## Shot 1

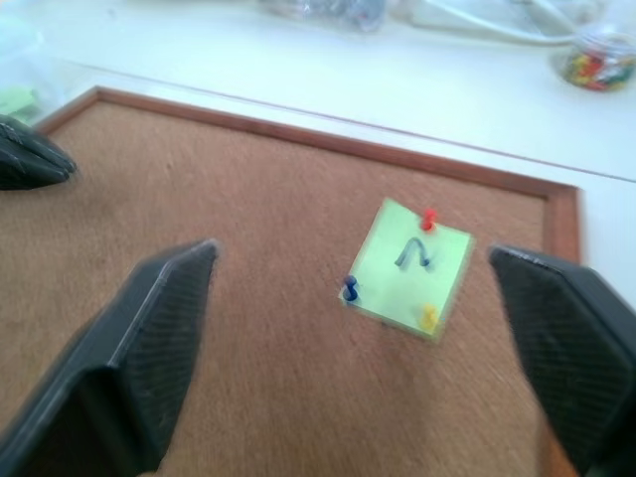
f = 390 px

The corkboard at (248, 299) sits 20.4 centimetres from the camera.
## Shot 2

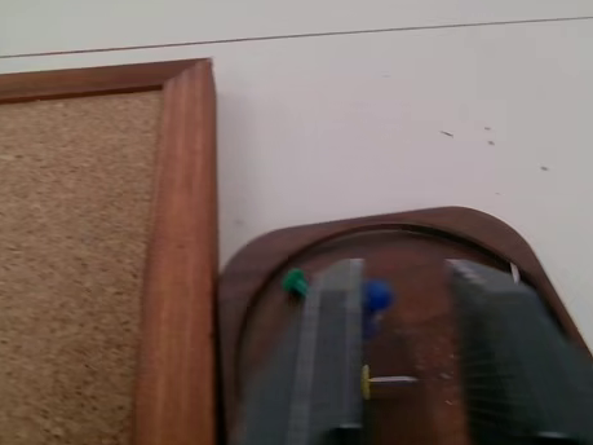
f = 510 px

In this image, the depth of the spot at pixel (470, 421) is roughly 7.6 centimetres.
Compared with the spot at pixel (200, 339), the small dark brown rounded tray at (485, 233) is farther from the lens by 2.9 centimetres.
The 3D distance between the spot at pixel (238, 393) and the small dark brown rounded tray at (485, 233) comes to 8.8 centimetres.
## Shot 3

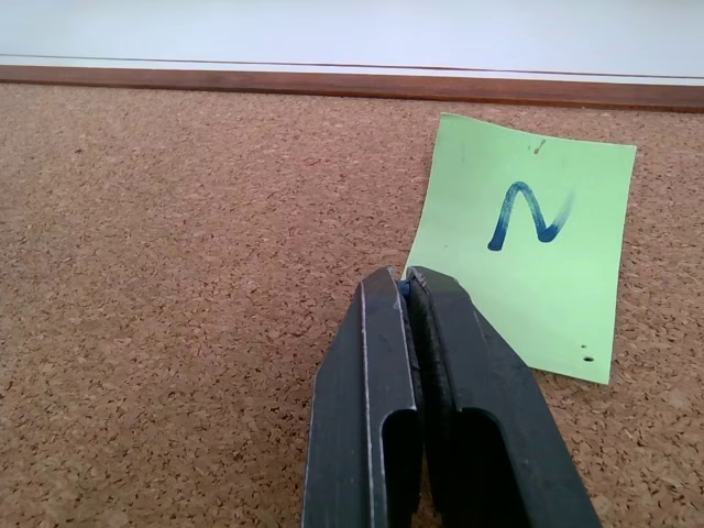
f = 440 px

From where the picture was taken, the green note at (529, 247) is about 12.0 centimetres away.
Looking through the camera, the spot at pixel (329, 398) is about 6.2 centimetres away.
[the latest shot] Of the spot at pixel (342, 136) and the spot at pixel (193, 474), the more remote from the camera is the spot at pixel (342, 136).
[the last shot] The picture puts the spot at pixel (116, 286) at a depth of 12.7 centimetres.
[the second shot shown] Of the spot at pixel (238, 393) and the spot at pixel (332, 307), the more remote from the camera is the spot at pixel (238, 393).
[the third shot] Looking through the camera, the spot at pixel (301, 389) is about 10.0 centimetres away.
